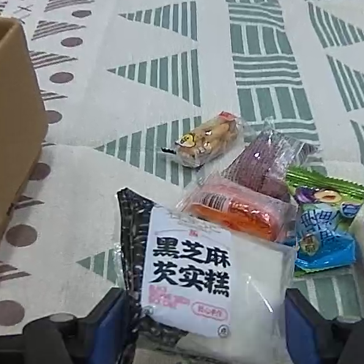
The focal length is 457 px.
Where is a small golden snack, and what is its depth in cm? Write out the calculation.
Position in the image: (209, 139)
Opposite edges: (198, 125), (218, 156)
Apparent span = sqrt((218 - 198)^2 + (156 - 125)^2) = 37 px
Physical span ≈ 2.4 cm
Depth = focal length * physical span / apparent span = 457 * 2.4 / 37 = 29.6 cm
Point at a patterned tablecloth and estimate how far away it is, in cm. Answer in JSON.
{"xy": [335, 26], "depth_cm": 41.7}
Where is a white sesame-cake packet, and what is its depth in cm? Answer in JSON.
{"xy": [206, 283], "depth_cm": 13.4}
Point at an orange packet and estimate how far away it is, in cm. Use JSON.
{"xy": [237, 207], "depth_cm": 24.9}
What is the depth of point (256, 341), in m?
0.133
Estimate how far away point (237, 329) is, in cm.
13.2
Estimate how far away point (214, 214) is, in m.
0.253
